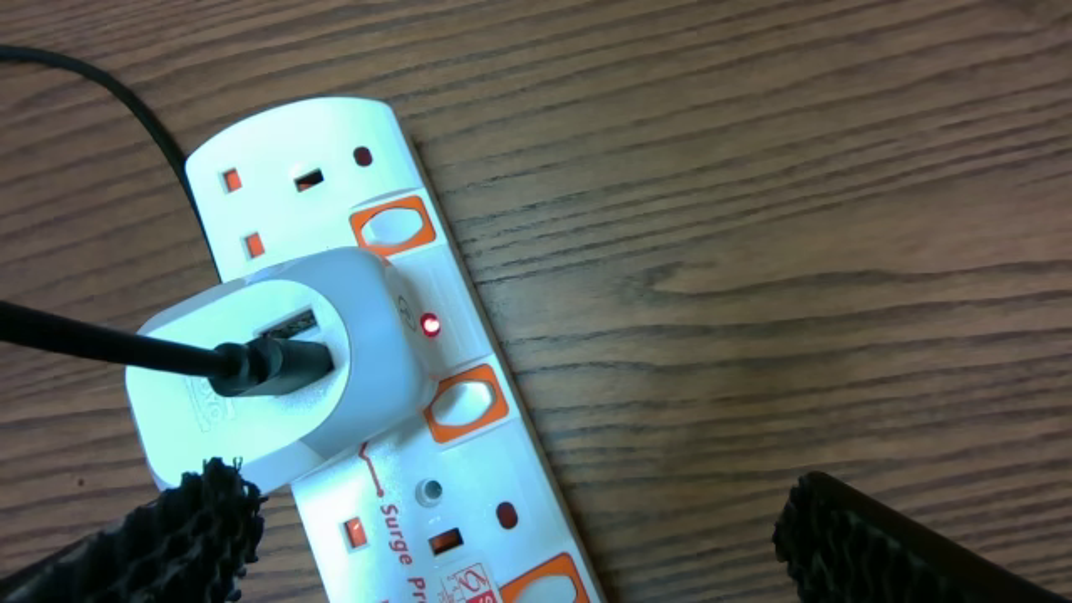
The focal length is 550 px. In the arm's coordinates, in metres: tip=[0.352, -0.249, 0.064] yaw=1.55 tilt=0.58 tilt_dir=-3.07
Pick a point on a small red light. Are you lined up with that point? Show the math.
Small red light: pixel (432, 324)
Where the gripper would land: (543, 457)
Offset right in the image ≈ -0.032 m
Offset up in the image ≈ 0.036 m
Image right, in the arm's axes = (cos(yaw), sin(yaw)) = (cos(1.55), sin(1.55)) = (0.021, 1.000)
Image up, in the arm's axes = (-sin(yaw), cos(yaw)) = (-1.000, 0.021)
Move = offset right × image right + offset up × image up = -0.032 × (0.021, 1.000) + 0.036 × (-1.000, 0.021) = (-0.037, -0.031) m
Goal = tip + move = (0.352, -0.249) + (-0.037, -0.031) = (0.315, -0.280) m
Distance to move = √((-0.037)² + (-0.031)²) = 0.048 m
Lined up (within 0.02 m)? 0.048 ≥ 0.02, so no
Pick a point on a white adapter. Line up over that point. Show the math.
White adapter: pixel (285, 432)
Where the gripper would land: (543, 457)
Offset right in the image ≈ -0.053 m
Offset up in the image ≈ 0.009 m
Image right, in the arm's axes = (cos(yaw), sin(yaw)) = (cos(1.55), sin(1.55)) = (0.021, 1.000)
Image up, in the arm's axes = (-sin(yaw), cos(yaw)) = (-1.000, 0.021)
Move = offset right × image right + offset up × image up = -0.053 × (0.021, 1.000) + 0.009 × (-1.000, 0.021) = (-0.010, -0.053) m
Goal = tip + move = (0.352, -0.249) + (-0.010, -0.053) = (0.342, -0.302) m
Distance to move = √((-0.010)² + (-0.053)²) = 0.054 m
Lined up already (within 0.02 m)? 0.054 ≥ 0.02, so no
